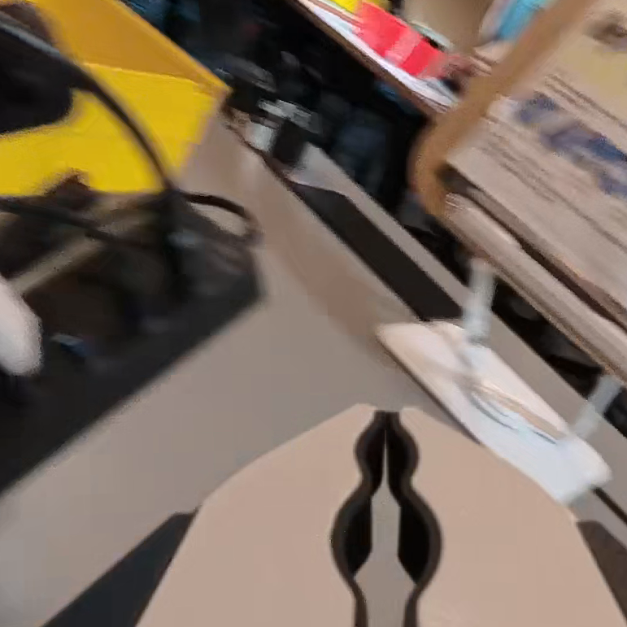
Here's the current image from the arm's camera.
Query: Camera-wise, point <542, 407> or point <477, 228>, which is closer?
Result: point <477, 228>
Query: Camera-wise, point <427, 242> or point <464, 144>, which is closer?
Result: point <464, 144>
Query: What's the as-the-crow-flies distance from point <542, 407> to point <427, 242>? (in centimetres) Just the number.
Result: 189.7
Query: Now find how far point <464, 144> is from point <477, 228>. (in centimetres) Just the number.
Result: 7.6
